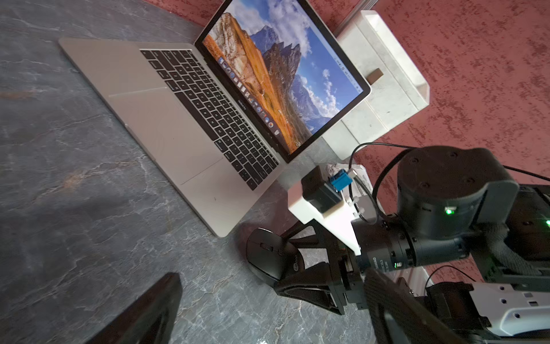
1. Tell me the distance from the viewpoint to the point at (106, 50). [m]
0.266 metres.
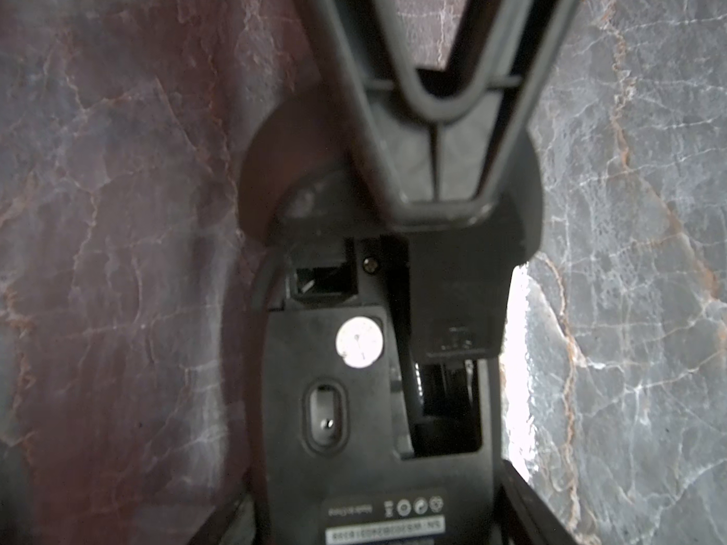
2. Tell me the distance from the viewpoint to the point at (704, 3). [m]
0.131 metres.
